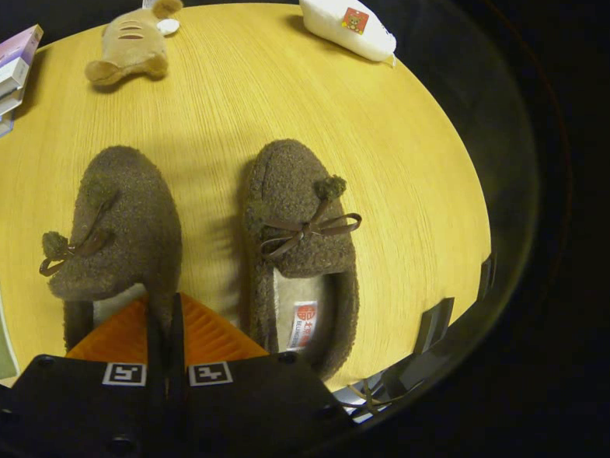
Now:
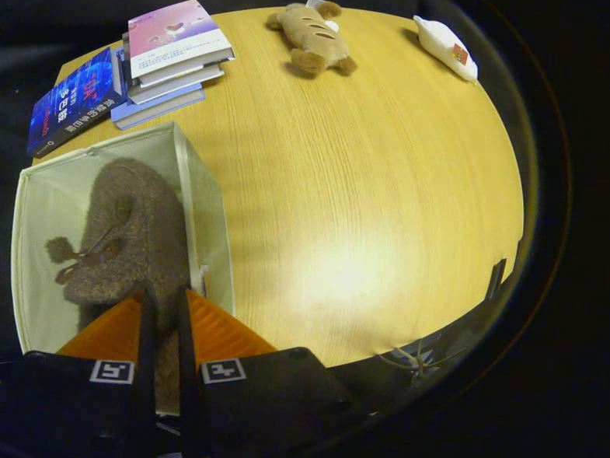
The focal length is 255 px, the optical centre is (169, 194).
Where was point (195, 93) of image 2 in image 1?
[0, 126]
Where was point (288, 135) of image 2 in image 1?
[61, 162]
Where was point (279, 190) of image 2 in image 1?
[38, 224]
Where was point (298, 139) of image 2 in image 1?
[69, 165]
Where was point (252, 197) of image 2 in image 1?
[17, 230]
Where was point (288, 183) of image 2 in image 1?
[47, 216]
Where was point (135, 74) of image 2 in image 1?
out of view
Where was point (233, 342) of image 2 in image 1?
on the gripper
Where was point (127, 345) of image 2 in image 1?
on the gripper
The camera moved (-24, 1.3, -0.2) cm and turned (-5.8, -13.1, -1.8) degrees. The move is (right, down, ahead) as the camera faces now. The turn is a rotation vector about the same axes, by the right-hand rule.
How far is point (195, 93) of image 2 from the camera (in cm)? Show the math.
In image 1: (0, 126)
Lens distortion: too large to triangulate
Estimated depth ~ 38.8 cm
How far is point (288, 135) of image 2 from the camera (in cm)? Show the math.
In image 1: (61, 162)
Lens distortion: too large to triangulate
Estimated depth ~ 33.4 cm
